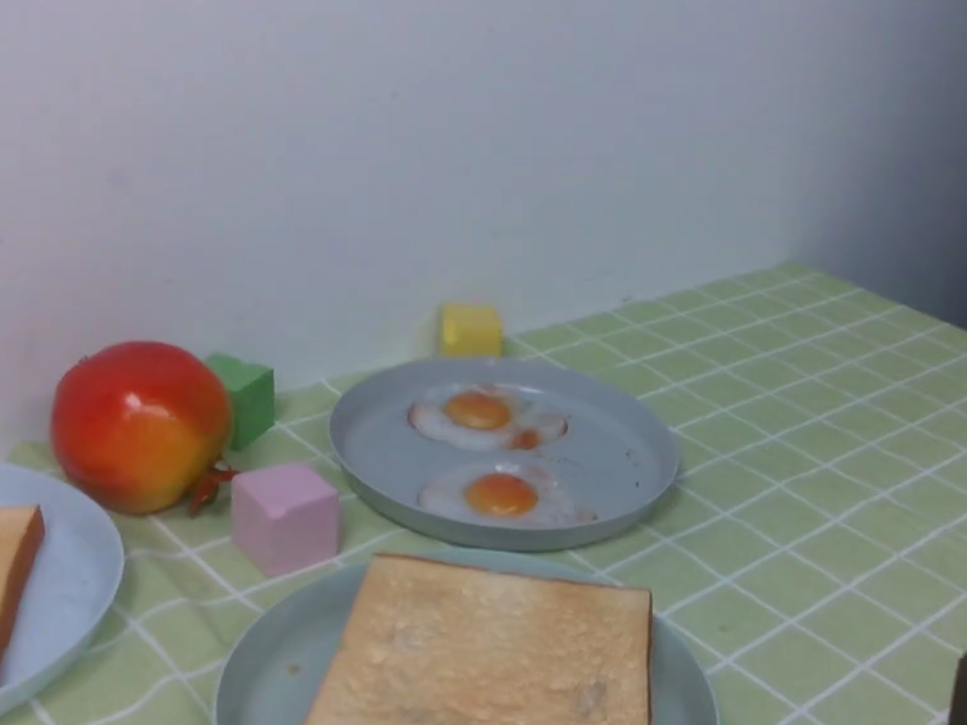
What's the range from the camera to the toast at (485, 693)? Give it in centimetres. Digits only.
40
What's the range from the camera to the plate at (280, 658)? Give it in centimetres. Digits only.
46
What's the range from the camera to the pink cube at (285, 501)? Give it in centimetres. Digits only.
50
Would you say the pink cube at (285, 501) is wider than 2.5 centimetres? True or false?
True.
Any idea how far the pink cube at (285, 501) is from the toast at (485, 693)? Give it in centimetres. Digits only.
15
